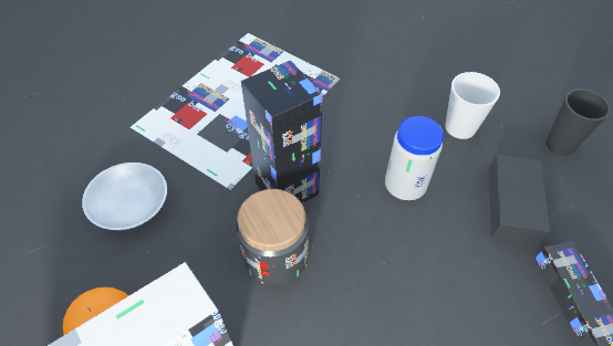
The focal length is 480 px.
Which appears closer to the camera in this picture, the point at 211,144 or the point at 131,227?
the point at 131,227

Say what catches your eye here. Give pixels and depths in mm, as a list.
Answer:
- bowl (124, 196): 715 mm
- cup (466, 113): 734 mm
- box (284, 129): 564 mm
- jar (273, 237): 555 mm

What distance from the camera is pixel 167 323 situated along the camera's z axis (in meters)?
0.45

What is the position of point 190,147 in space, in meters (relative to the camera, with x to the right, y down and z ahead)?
(-0.182, -0.039, 0.775)

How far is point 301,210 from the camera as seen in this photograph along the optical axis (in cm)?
57.7

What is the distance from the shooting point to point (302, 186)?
2.222 feet

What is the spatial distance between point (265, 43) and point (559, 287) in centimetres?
64.7

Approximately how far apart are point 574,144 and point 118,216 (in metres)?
0.69

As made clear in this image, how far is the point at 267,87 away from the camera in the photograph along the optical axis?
1.849 feet

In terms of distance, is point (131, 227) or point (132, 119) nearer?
point (131, 227)

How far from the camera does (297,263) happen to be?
603 millimetres

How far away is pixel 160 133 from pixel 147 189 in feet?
0.37

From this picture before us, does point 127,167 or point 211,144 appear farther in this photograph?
point 211,144

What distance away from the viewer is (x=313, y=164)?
65.3 cm

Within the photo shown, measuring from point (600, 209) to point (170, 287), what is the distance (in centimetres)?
62.3

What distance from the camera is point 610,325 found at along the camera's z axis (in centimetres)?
56.3

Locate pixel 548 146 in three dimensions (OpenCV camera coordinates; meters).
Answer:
(0.394, -0.043, 0.777)

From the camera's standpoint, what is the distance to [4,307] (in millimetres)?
618
